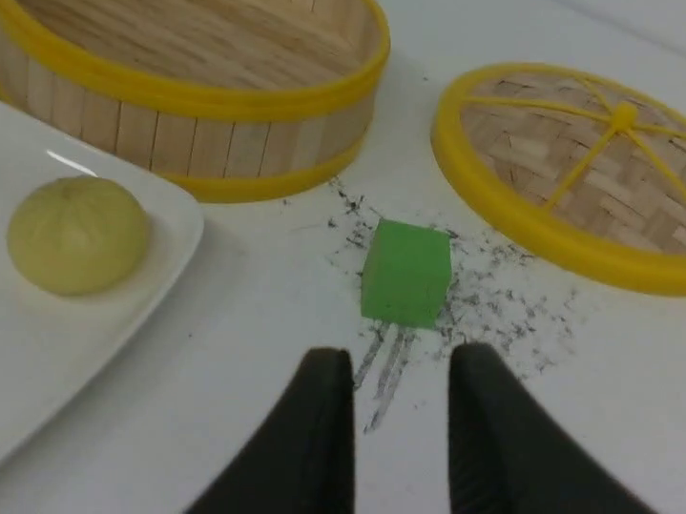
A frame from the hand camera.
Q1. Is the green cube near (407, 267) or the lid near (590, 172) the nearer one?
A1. the green cube

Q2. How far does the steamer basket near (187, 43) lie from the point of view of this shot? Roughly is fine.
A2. 51 cm

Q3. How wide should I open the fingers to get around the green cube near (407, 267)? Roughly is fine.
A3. 4 cm

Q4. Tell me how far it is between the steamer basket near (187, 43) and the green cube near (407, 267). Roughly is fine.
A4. 21 cm

